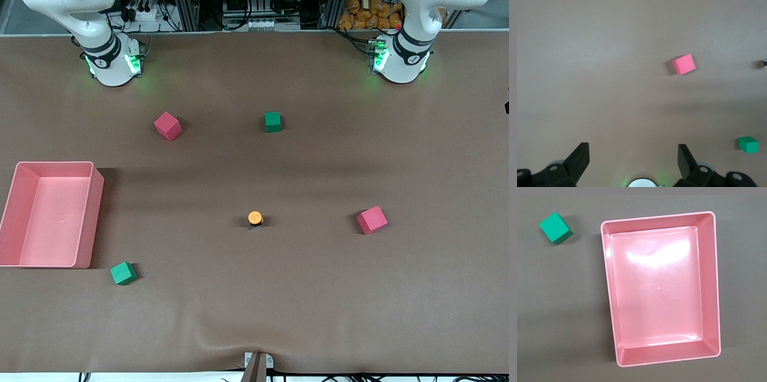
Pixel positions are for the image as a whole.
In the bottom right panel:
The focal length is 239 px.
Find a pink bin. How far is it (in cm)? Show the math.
Position in the image: (709, 283)
Edge pixels: (657, 216), (672, 361)
Size in the image = √((672 - 657)² + (361 - 216)²) = 146 px
True size ≈ 32.6 cm
Depth = focal length · true size / size in the image = 239 · 32.6 / 146 = 53.4 cm
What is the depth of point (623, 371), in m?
0.652
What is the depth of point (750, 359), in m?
0.659
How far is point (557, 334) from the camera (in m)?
0.628
